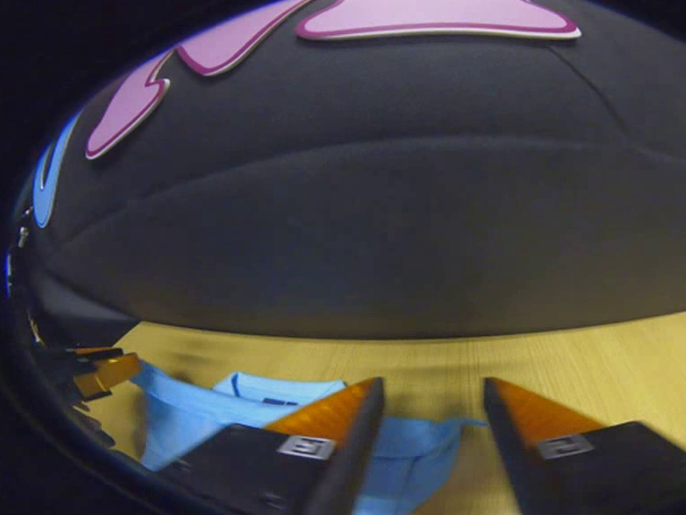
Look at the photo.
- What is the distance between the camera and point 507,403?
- 8.8 centimetres
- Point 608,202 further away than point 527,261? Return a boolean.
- false
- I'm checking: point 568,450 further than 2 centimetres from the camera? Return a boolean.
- true
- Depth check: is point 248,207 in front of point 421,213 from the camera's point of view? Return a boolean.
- false
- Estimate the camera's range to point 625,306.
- 15.5 centimetres
